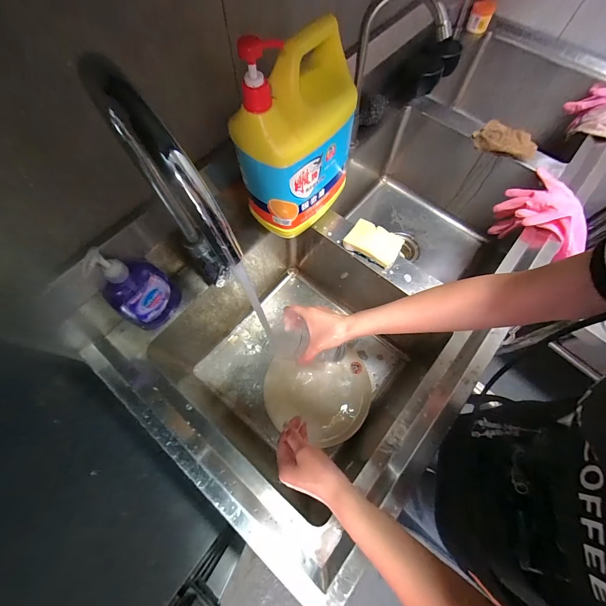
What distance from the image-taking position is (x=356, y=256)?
0.606 m

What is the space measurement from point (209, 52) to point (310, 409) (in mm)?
689

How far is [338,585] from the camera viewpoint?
392mm

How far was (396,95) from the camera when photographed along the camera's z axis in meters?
0.801

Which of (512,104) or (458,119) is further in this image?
(512,104)

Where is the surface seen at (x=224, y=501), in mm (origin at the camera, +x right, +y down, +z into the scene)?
(-115, 291, 428)

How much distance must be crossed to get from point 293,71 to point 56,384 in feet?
1.882

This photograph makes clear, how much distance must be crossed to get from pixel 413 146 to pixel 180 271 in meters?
0.870

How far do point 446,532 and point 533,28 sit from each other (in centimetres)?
145.0

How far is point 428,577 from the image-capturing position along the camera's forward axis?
29.0 centimetres

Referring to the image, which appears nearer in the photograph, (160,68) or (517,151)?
(160,68)

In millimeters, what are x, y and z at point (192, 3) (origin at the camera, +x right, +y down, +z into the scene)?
(-134, -363, 353)

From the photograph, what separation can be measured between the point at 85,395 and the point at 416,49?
3.463 feet

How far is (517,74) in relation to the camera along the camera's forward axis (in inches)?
38.18

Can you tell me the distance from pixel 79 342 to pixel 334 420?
54.4 cm

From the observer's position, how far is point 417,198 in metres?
0.990

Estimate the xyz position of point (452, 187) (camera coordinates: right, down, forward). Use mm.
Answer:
(460, -354, 896)

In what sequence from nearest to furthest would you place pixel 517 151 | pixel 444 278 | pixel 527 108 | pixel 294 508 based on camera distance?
pixel 294 508 → pixel 517 151 → pixel 444 278 → pixel 527 108

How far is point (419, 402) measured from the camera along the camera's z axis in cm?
48.9

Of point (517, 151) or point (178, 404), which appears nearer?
point (178, 404)

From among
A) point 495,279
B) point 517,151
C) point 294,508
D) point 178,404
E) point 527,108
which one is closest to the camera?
point 495,279

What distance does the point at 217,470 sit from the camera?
0.450 meters

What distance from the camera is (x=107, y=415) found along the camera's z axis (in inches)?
17.83
